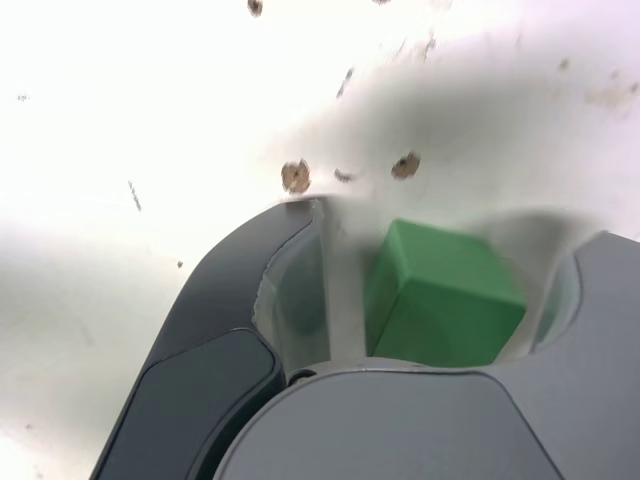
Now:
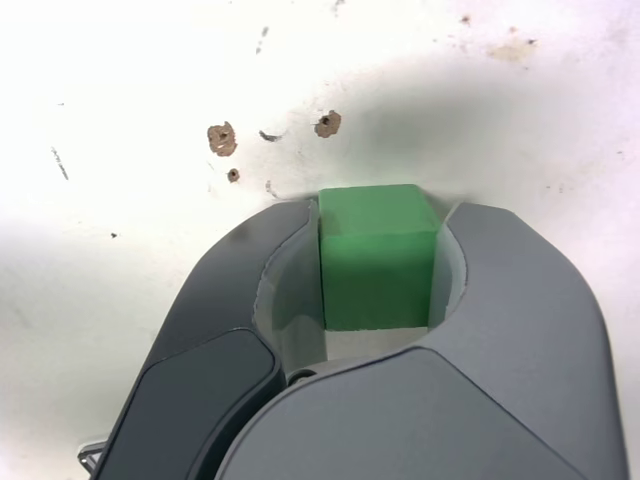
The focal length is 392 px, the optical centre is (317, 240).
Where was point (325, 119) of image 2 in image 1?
[403, 161]
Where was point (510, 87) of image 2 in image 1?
[606, 134]
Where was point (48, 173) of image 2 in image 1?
[122, 203]
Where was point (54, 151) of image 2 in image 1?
[130, 184]
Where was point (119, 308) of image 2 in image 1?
hidden
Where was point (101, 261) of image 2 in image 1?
[165, 287]
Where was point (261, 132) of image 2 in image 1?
[336, 171]
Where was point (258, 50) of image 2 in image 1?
[339, 93]
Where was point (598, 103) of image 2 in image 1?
out of view
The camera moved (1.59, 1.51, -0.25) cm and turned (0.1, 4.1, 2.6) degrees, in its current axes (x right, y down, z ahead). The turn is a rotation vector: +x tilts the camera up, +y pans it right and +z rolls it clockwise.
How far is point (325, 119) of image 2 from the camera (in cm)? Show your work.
Same point in image 1: (403, 161)
Lens distortion: small
Without the rotation = (403, 161) rotated by (-0.1, -4.1, -2.6) degrees = (370, 160)
Parallax in x = 370 - 325 = 45 px
Pixels from centre = 370 - 317 = 53 px
Depth = (focal length * move right - pixels from centre * move ahead) / parallax = (392 * 1.59 - 53 * (-0.25)) / 45 = (623.28 - (-13.25)) / 45 = 636.53 / 45 = 14.1 cm
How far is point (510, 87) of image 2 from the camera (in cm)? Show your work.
Same point in image 1: (606, 134)
Lens distortion: small
Without the rotation = (606, 134) rotated by (-0.1, -4.1, -2.6) degrees = (560, 128)
Parallax in x = 560 - 510 = 50 px
Pixels from centre = 560 - 317 = 243 px
Depth = (focal length * move right - pixels from centre * move ahead) / parallax = (392 * 1.59 - 243 * (-0.25)) / 50 = (623.28 - (-60.75)) / 50 = 684.03 / 50 = 13.7 cm
